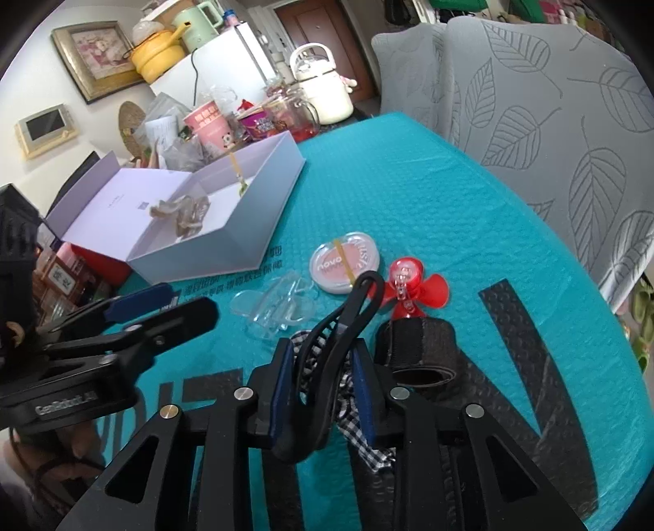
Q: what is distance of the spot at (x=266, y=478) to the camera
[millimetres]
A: ~118 millimetres
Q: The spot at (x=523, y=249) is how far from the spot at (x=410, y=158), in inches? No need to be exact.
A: ~7 inches
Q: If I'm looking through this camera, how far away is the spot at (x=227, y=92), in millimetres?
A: ~613 millimetres
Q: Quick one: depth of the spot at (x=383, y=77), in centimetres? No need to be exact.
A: ~67 centimetres
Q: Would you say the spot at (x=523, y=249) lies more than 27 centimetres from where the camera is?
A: nope
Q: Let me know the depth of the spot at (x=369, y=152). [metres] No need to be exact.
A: ~0.30 metres
